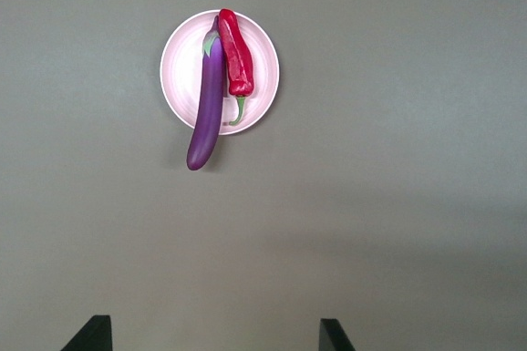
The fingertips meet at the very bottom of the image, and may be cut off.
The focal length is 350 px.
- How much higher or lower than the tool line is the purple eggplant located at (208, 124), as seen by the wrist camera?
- 156 mm up
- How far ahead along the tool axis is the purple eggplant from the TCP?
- 416 mm
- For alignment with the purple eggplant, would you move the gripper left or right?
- left
